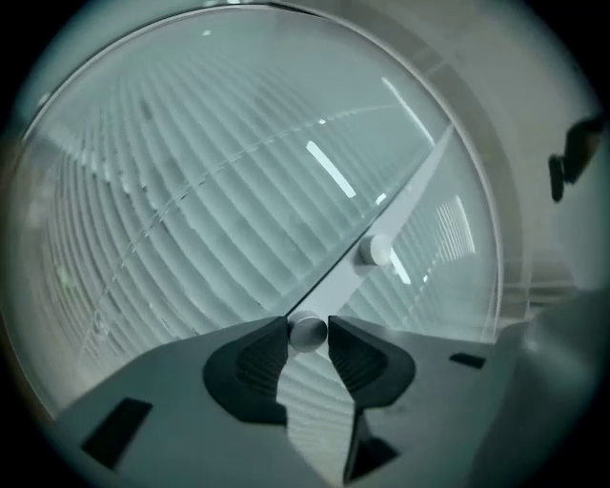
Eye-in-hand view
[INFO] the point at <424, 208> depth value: 9.0 inches
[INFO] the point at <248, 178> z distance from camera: 5.2 inches
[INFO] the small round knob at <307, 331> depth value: 3.9 inches
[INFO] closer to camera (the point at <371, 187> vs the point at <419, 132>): the point at <371, 187>
